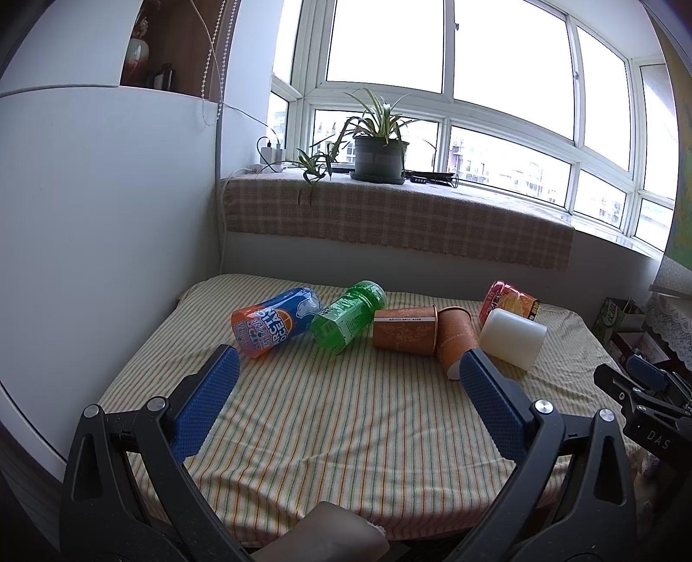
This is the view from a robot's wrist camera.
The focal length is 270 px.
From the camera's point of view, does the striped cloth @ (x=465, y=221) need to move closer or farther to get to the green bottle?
closer
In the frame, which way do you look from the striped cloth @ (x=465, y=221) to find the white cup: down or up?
down
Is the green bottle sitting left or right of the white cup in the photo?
left
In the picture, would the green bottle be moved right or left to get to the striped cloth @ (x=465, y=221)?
right
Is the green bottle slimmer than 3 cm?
no
